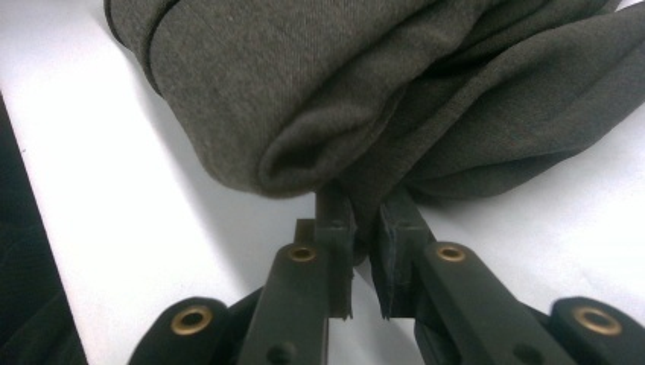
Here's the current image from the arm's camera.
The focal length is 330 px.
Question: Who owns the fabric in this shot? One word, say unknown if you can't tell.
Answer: Unknown

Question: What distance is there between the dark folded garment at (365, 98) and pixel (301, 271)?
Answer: ~41 mm

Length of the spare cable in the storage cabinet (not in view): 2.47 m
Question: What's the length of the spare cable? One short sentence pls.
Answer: The spare cable is 2.47 m long.

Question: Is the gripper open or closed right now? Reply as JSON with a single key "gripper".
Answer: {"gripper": "closed"}

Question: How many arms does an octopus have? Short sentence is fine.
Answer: An octopus has eight arms.

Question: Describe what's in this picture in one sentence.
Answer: A two-fingered black gripper is pinching a piece of dark grey-brown cloth over a white surface.

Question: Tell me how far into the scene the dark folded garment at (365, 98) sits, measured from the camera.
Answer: ~76 mm

